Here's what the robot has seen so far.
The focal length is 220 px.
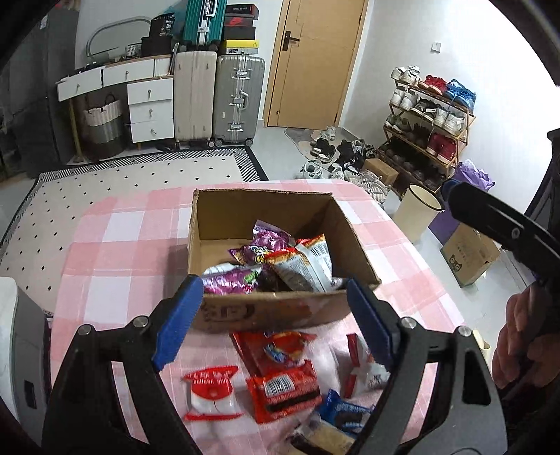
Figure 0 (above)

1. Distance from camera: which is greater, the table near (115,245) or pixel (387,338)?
The table near (115,245).
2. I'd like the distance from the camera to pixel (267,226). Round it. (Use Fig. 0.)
About 30 cm.
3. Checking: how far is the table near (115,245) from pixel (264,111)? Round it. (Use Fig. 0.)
About 215 cm.
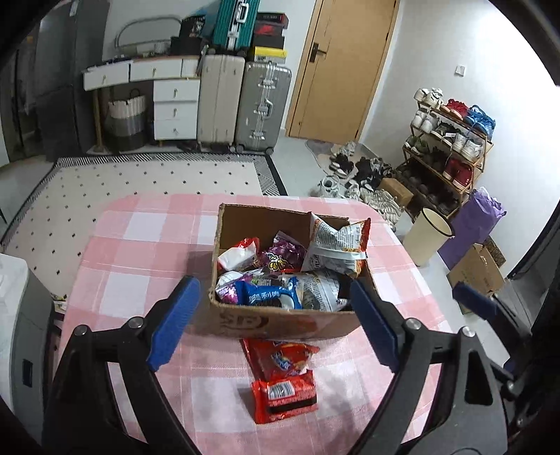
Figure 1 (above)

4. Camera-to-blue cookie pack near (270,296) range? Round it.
About 23 cm.
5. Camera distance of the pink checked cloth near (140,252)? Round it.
About 31 cm.
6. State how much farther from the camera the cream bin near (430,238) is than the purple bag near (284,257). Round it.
About 68 cm.
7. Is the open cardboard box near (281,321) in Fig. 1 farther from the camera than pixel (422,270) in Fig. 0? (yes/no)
No.
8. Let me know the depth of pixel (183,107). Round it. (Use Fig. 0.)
About 127 cm.
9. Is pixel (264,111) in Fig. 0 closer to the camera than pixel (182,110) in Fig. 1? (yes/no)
No.
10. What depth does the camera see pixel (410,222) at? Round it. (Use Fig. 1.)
About 150 cm.
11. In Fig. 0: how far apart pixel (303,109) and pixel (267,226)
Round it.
About 230 cm.
